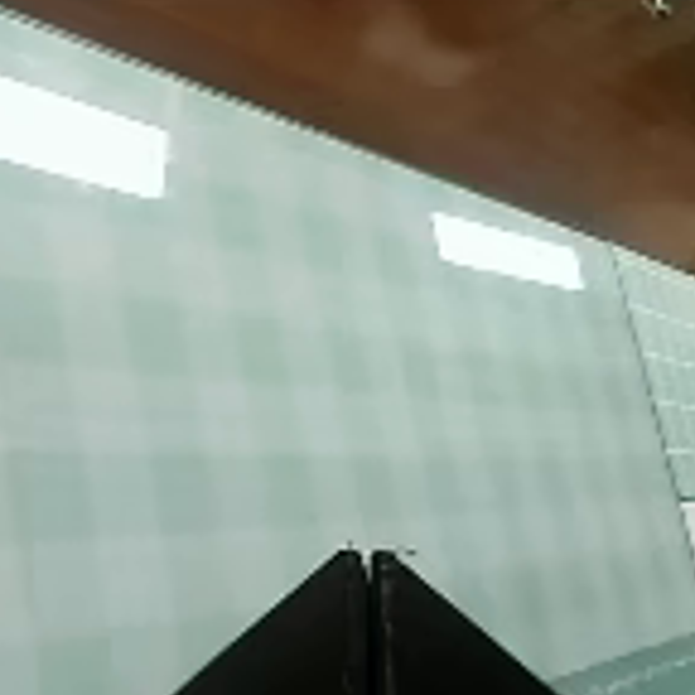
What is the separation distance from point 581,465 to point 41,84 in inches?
20.30

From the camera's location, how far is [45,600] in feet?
1.53

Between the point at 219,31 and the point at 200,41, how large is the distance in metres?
0.07

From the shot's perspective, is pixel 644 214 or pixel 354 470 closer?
pixel 354 470

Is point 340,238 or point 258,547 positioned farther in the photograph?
point 340,238

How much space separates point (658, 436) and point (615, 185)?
279.5 centimetres

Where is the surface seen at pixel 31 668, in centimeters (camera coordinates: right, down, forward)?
(-12.3, 12.5, 45.0)

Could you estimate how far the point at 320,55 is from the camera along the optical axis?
2.57 meters

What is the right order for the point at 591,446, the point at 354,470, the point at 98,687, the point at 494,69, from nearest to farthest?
the point at 98,687 < the point at 354,470 < the point at 591,446 < the point at 494,69

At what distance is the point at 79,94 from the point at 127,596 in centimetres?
24.9

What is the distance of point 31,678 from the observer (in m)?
0.45

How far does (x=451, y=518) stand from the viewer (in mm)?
724

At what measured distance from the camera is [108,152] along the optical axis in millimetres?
584

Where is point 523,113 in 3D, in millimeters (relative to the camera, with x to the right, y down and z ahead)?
(501, -665, 3326)

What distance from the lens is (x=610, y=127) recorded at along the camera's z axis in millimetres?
3838

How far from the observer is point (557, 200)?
3.31m

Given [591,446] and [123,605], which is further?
[591,446]

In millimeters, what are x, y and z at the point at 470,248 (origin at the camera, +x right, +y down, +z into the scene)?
(92, -73, 865)

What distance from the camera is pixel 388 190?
0.79 metres

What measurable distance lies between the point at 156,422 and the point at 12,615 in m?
0.13

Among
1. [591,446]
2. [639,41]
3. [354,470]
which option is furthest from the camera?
[639,41]

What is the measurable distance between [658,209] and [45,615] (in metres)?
3.73

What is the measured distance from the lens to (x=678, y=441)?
107.7 centimetres
